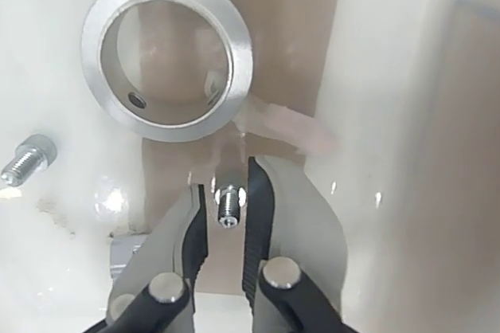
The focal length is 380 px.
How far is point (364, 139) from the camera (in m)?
0.136
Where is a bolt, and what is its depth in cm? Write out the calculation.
Location: (29, 160)
Opposite edges: (4, 184), (50, 139)
Apparent size = sqrt((50 - 4)**2 + (184 - 139)**2) = 64 px
True size ~ 2.3 cm
Depth = focal length * true size / apparent size = 380 * 2.3 / 64 = 13.7 cm
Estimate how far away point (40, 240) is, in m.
0.169
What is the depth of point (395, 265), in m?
0.165
